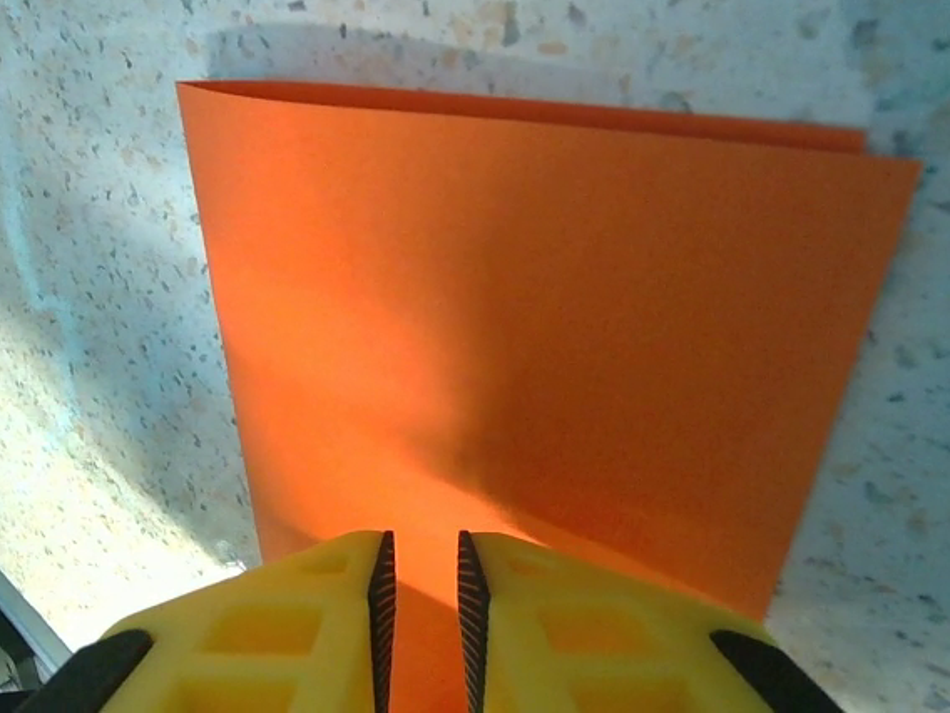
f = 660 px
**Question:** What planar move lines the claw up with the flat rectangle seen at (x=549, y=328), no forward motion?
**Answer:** Right 1.5 cm; up 3.4 cm.

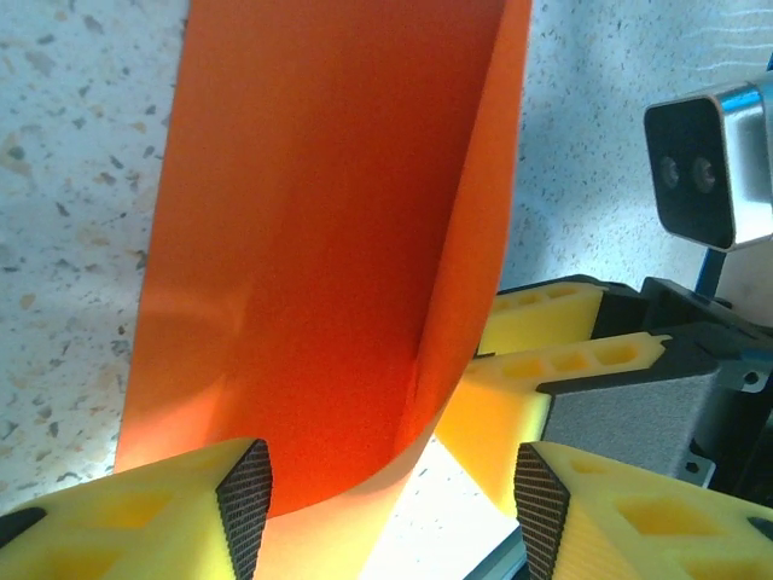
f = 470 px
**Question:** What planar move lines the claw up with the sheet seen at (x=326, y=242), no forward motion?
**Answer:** Left 1.7 cm; up 2.9 cm.

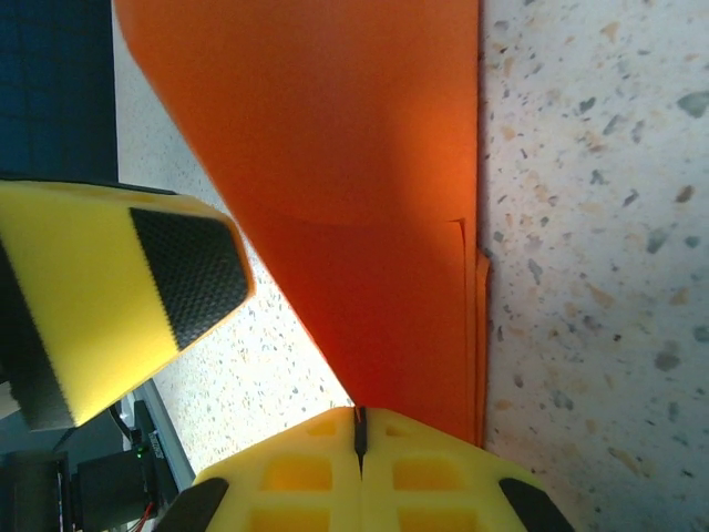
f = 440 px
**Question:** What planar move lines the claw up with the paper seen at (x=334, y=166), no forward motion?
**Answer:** Left 0.6 cm; up 5.0 cm.

